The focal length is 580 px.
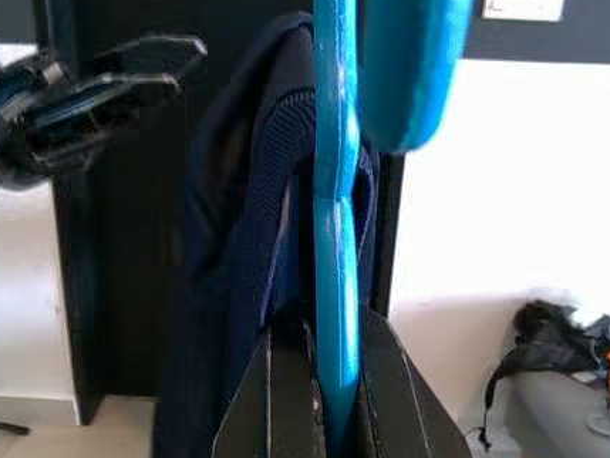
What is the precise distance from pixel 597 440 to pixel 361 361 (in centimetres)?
115.5

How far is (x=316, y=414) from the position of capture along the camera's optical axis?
2.73 inches

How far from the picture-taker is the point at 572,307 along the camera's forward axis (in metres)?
1.320

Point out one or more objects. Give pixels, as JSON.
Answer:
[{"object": "blue hanger", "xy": [336, 115]}]

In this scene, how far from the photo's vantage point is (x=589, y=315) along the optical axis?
126.2 centimetres

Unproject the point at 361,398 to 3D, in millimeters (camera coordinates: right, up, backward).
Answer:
(7, -22, -74)

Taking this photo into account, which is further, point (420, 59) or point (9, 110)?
point (9, 110)

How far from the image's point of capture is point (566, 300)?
136.6 cm

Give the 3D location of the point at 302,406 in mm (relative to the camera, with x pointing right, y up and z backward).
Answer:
(0, -22, -70)

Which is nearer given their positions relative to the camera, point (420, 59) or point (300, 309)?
point (420, 59)

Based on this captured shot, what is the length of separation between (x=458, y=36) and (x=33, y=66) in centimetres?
27.2

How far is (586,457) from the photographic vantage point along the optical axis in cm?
103.6

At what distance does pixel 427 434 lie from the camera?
70 mm

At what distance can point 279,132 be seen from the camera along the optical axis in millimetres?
104

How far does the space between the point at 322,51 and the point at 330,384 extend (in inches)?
1.65

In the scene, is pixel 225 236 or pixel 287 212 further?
pixel 225 236

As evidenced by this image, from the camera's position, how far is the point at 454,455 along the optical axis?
0.069m
